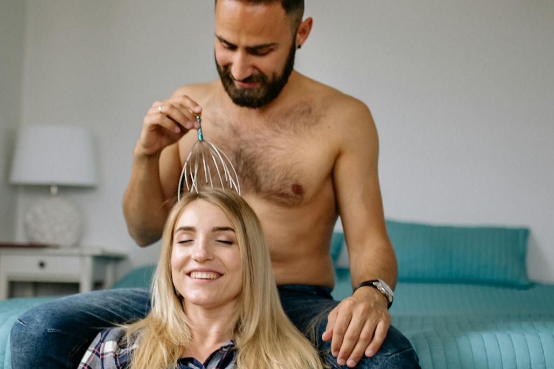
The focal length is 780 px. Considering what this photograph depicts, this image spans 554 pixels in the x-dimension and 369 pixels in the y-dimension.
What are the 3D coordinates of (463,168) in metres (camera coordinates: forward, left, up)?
(3.54, -0.82, 0.07)

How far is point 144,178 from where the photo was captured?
169 cm

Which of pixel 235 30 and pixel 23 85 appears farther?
pixel 23 85

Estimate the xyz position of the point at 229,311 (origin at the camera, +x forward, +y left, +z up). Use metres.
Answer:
(1.31, 0.08, -0.22)

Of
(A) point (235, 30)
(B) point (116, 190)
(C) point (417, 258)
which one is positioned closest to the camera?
(A) point (235, 30)

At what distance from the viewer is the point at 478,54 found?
3.58 metres

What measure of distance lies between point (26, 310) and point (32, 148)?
1856 millimetres

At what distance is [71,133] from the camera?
3.46 m

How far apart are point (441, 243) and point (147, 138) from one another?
1.87m

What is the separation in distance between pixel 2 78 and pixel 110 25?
0.58 m

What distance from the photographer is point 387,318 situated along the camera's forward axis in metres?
1.32

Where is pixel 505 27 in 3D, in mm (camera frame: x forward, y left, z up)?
(3581, -995, 684)

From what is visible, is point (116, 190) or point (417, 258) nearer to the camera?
point (417, 258)

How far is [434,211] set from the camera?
11.6 ft

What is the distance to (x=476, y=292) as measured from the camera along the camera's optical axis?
9.63 ft

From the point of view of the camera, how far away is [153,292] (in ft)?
4.46

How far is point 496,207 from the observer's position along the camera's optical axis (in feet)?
11.5

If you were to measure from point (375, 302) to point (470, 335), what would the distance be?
0.23 m

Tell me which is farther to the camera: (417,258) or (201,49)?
(201,49)

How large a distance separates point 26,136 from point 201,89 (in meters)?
1.75

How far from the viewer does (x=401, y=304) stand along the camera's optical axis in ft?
8.92

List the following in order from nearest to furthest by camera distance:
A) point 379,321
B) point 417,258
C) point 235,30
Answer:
point 379,321
point 235,30
point 417,258

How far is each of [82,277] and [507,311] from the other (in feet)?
5.63
